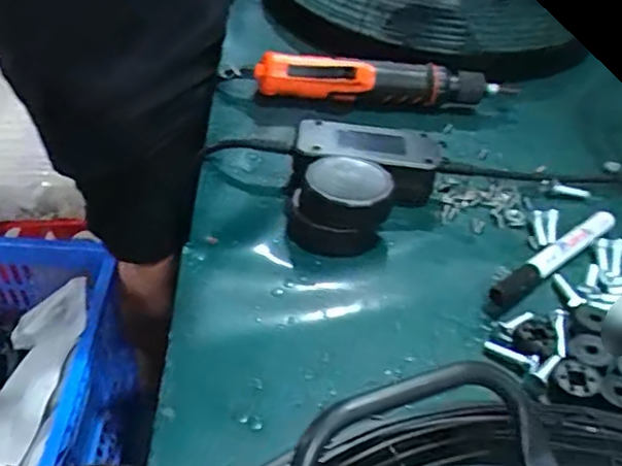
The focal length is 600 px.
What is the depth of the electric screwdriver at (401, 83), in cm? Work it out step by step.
Edges: (253, 71), (515, 93)
Actual span parallel to the image plane: about 28.0 cm
Span in the image = sqrt((515 - 253)^2 + (93 - 71)^2) = 263 px
Distance from the camera = focal length * actual span / span in the image = 600 * 28.0 / 263 = 63.9 cm
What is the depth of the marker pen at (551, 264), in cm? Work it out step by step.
Edges: (489, 305), (613, 215)
Actual span parallel to the image plane: about 11.6 cm
Span in the image = sqrt((613 - 489)^2 + (305 - 215)^2) = 153 px
Distance from the camera = focal length * actual span / span in the image = 600 * 11.6 / 153 = 45.5 cm
